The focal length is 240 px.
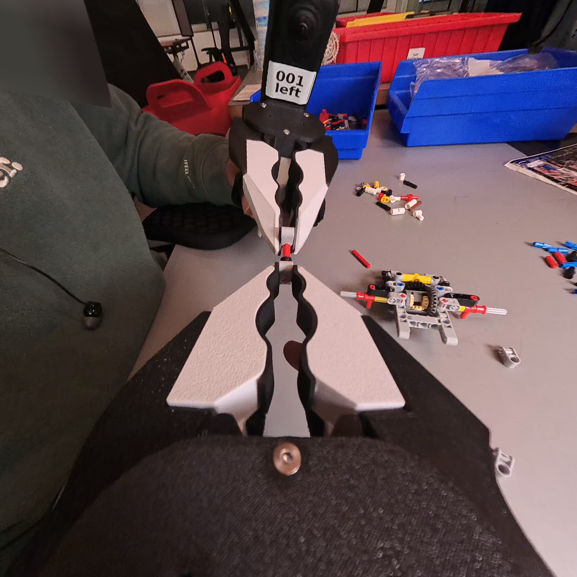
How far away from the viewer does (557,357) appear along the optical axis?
0.188m

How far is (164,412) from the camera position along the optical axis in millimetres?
61

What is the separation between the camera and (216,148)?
0.317m

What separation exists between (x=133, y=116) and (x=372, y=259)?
1.193ft

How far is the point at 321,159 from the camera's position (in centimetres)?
19.7

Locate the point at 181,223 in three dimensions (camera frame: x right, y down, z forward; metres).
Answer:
(-0.143, -0.088, 0.324)

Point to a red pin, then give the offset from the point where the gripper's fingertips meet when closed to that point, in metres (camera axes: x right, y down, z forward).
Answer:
[285, 250], offset (-0.002, -0.009, 0.001)

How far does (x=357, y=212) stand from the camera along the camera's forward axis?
34.0 cm

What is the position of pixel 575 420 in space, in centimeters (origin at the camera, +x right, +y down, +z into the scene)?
(19.0, 8.8, 16.0)

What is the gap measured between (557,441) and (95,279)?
0.351 metres

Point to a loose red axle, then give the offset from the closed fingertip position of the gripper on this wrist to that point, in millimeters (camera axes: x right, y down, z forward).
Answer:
[360,259], offset (81, -18, 119)

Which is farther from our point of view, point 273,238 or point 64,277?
point 64,277

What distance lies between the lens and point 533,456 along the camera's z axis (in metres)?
0.150

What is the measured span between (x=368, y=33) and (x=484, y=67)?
0.895 ft

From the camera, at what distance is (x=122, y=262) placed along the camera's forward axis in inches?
8.94

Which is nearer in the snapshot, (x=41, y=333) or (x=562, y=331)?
(x=41, y=333)

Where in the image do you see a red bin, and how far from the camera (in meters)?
(421, 40), 0.597 meters

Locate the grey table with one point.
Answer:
[468,218]

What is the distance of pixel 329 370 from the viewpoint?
0.238 ft

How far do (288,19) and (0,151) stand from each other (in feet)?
0.695

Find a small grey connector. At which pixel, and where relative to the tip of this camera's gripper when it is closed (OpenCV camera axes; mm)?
[285, 274], offset (-2, 6, -10)

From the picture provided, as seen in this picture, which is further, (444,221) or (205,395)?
(444,221)

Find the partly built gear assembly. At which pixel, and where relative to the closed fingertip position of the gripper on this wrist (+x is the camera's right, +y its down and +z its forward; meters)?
[421,299], offset (0.118, 0.024, 0.063)
